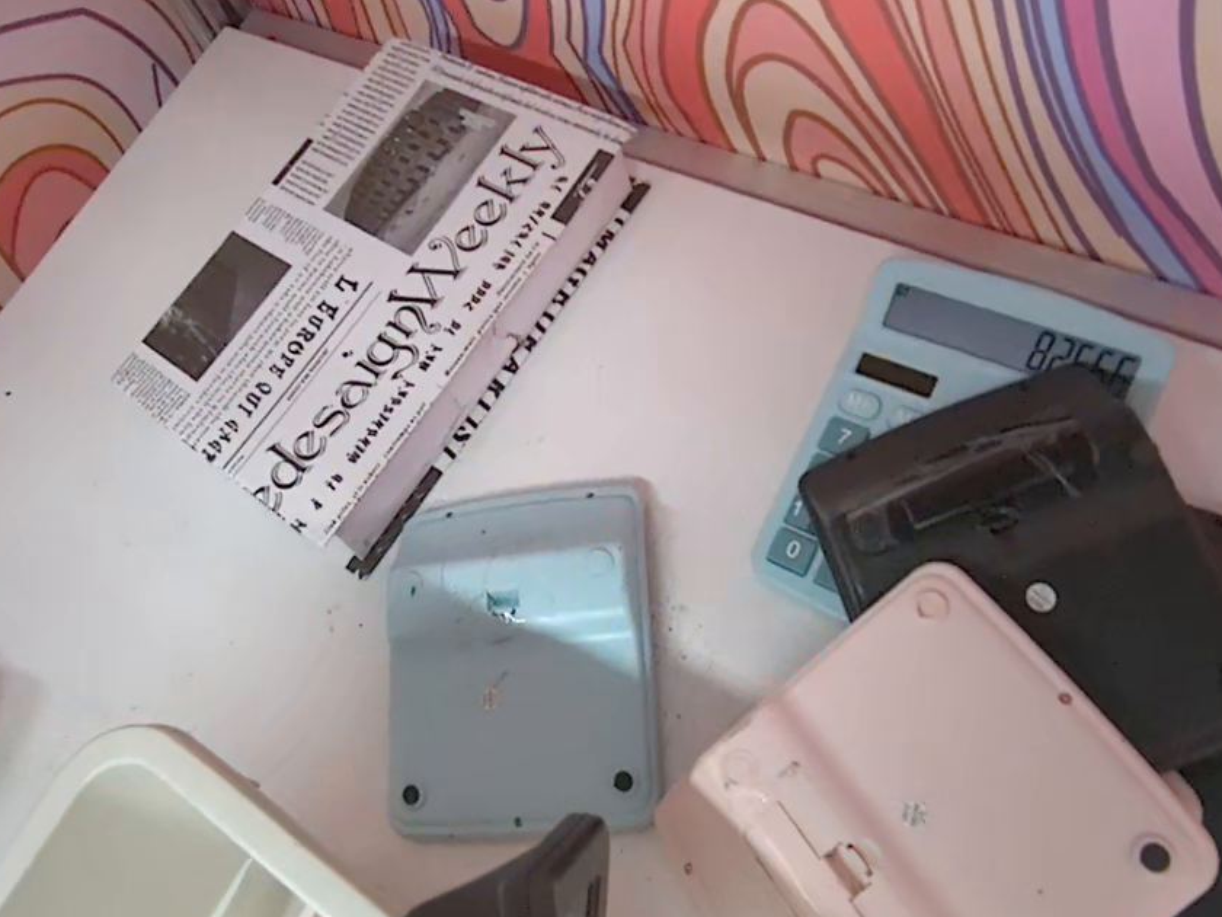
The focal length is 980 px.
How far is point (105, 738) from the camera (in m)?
0.32
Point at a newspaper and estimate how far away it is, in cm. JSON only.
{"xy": [330, 355], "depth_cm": 49.5}
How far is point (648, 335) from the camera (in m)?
0.50
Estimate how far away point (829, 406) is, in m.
0.43
